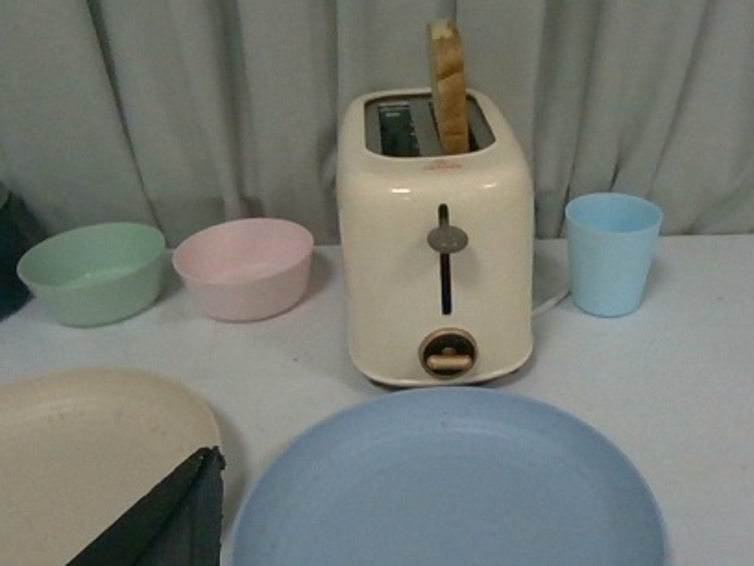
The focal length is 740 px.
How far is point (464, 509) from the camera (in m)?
0.420
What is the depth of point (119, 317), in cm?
61.0
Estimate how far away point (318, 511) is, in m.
0.421
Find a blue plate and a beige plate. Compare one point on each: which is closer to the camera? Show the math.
Blue plate: pixel (451, 557), depth: about 39.1 cm
Beige plate: pixel (10, 509), depth: about 43.2 cm
Depths: 39.1 < 43.2
Closer to the camera: blue plate
